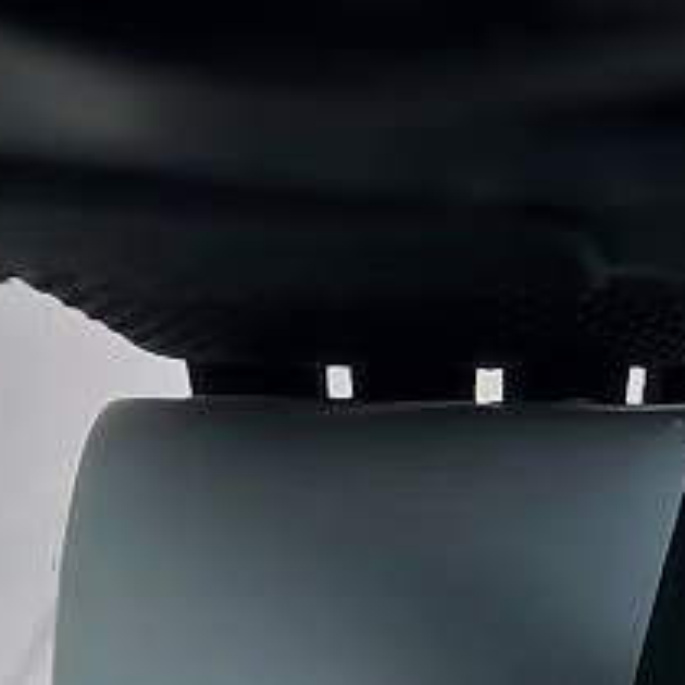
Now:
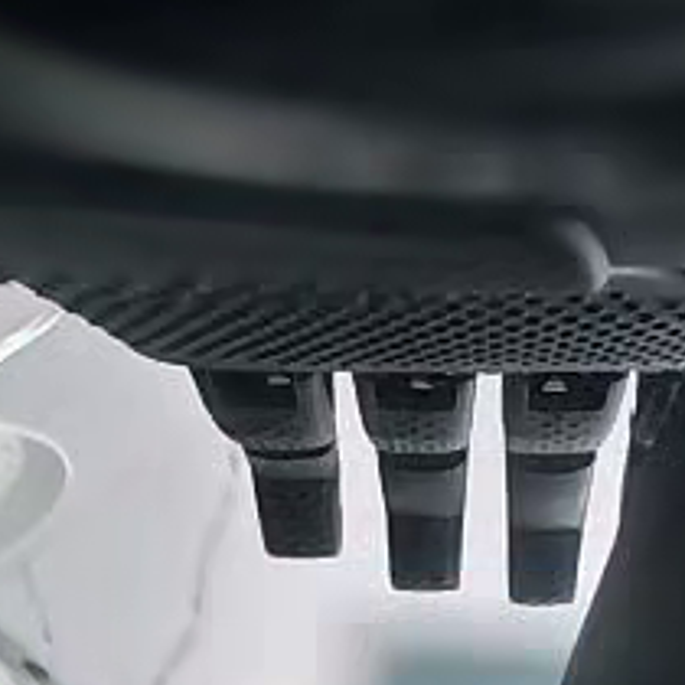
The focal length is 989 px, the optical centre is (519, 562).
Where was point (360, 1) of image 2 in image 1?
on the gripper
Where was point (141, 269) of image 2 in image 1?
on the gripper
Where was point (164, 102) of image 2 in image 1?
on the gripper
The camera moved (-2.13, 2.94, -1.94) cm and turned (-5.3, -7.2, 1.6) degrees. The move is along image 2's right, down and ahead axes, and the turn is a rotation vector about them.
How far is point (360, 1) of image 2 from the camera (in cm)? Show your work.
In image 1: it moves with the camera, so can't triangulate
Depth ≈ 4.9 cm
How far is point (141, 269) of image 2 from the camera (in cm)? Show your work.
In image 1: it moves with the camera, so can't triangulate
Depth ≈ 6.8 cm
